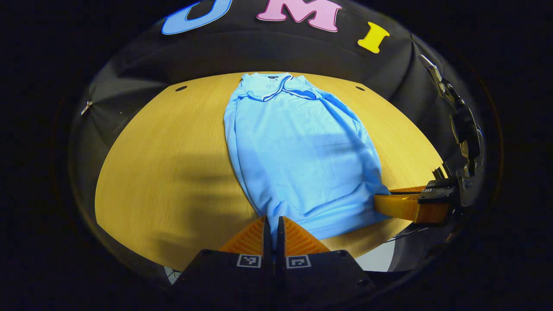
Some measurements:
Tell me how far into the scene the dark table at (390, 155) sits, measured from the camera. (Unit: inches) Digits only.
no dark table visible
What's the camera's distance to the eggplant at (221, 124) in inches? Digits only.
no eggplant in view
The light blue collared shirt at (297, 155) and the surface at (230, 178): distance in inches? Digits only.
4.1
